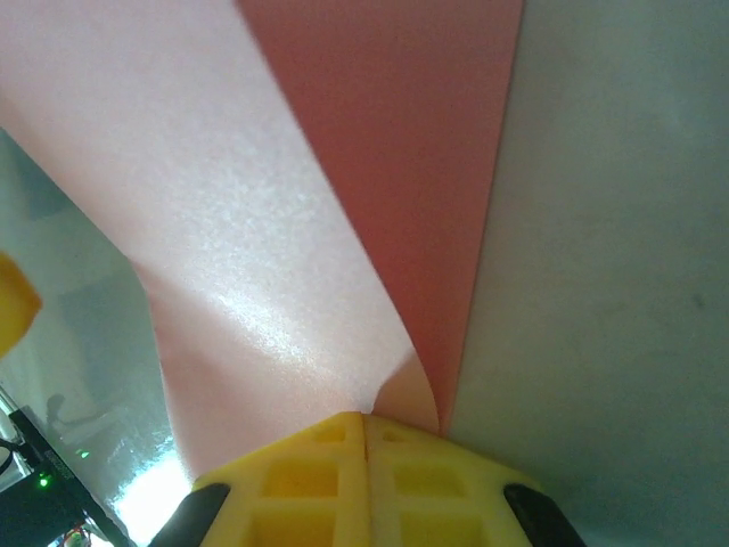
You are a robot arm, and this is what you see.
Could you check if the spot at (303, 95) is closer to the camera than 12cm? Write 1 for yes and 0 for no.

1

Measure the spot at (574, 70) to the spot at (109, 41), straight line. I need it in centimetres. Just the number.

9

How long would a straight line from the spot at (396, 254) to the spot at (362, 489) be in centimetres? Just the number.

3

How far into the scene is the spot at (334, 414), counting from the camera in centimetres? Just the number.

10

